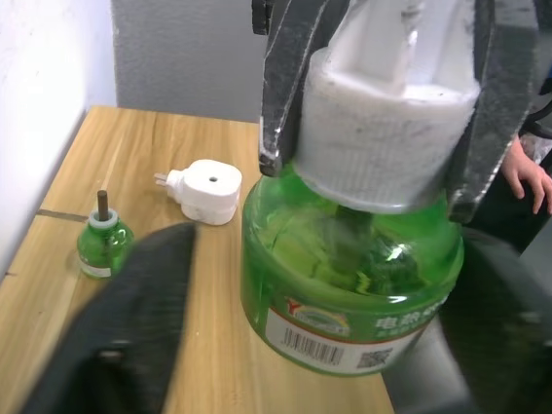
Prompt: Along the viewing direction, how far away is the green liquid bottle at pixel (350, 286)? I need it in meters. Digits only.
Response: 0.070

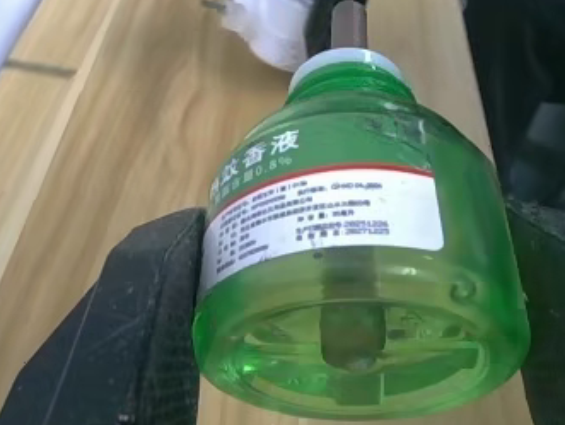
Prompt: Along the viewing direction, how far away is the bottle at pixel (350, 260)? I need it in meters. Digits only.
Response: 0.071

